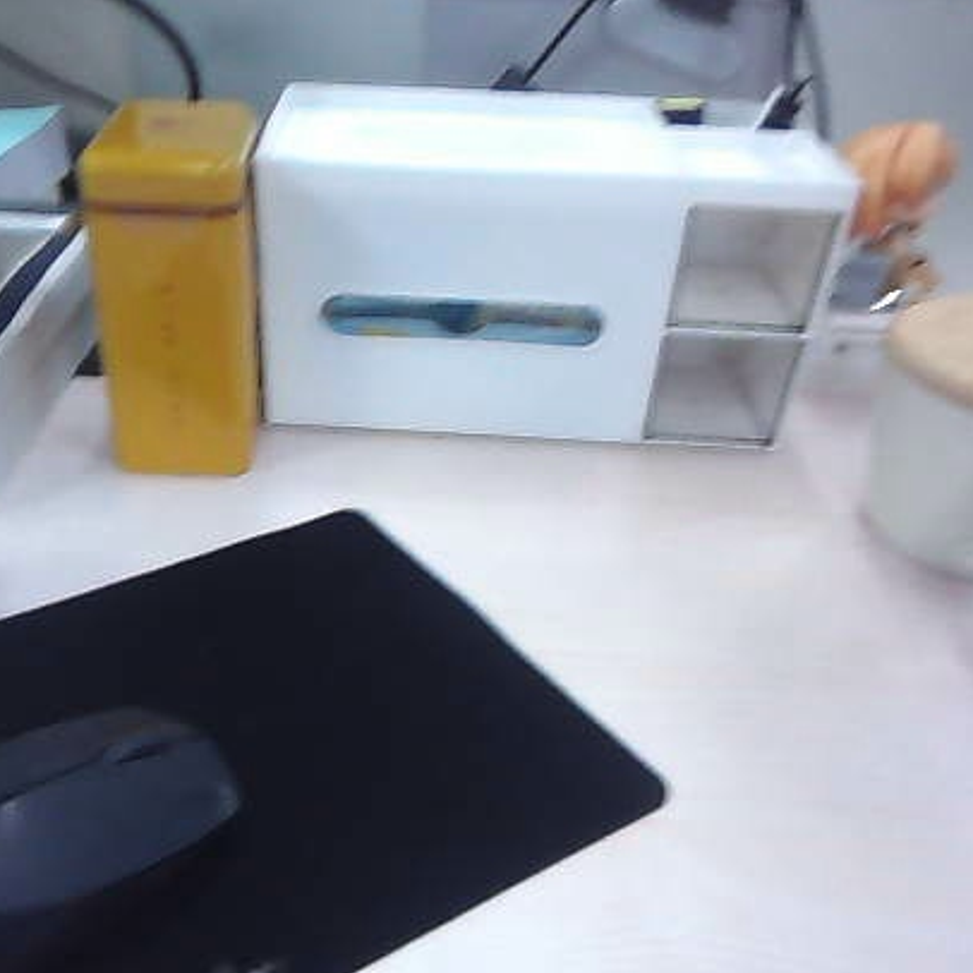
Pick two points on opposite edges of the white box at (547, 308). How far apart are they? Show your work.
Physical size: about 16.1 cm
Edge pixels: (542, 434), (558, 96)
Size in the image = sqrt((558 - 542)^2 + (434 - 96)^2) = 338 px
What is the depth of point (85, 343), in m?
0.56
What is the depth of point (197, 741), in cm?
31.0
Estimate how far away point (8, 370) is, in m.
0.46
